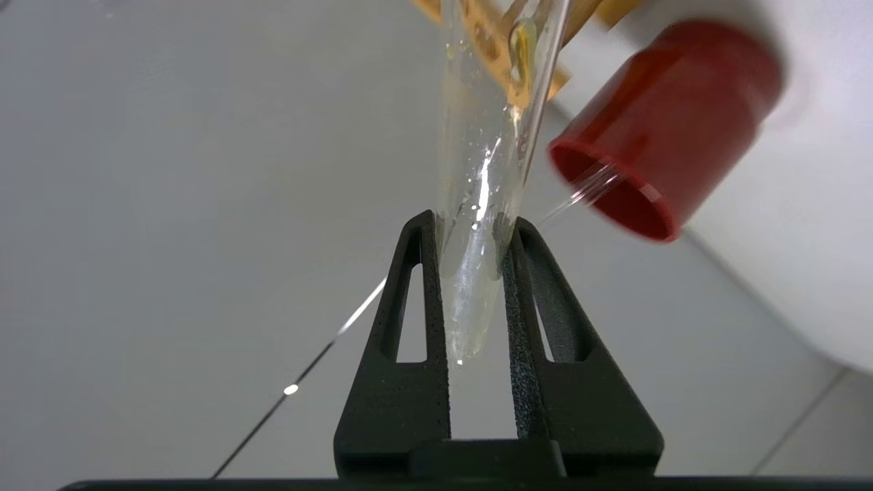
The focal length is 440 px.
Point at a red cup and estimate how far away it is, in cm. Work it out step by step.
Position in the image: (665, 129)
Endpoints: (615, 73), (732, 168)
Span in the image = √((732 - 615)² + (168 - 73)²) = 151 px
True span ≈ 7.4 cm
Depth = focal length × true span / span in the image = 440 × 7.4 / 151 = 21.6 cm
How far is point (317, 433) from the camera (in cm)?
43.7
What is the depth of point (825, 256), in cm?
30.5
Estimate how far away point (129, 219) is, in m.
0.409
